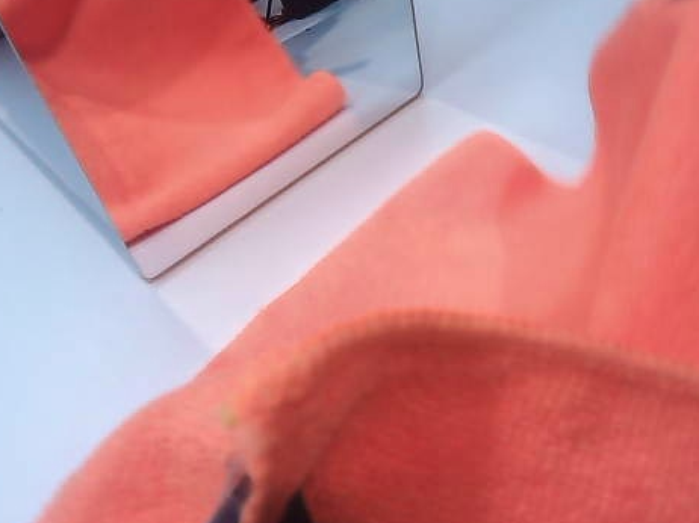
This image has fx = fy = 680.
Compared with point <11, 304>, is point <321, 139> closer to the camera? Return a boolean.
false
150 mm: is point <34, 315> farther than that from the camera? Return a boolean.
true
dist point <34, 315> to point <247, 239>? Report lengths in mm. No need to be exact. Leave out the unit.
104
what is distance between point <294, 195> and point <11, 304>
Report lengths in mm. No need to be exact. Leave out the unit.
145
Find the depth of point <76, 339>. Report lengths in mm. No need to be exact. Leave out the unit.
308
